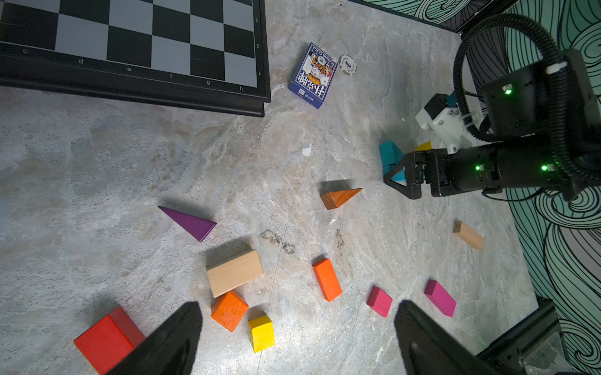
Input: If the orange cuboid had been mistakenly moved to exactly where the red block near <109, 339> is, which way would it need to go back in the image, right or left?
(A) left
(B) right
Output: B
Input: Does nudging the red block near <109, 339> on its right side, as the camera sees it, move it closer or farther, relative to the orange cuboid?
(A) farther
(B) closer
Output: A
Input: If the robot collected items in top-down order as shown in the photo, which of the beige block near <234, 272> or the red block near <109, 339> would be collected earlier?
(A) the beige block
(B) the red block
Output: A
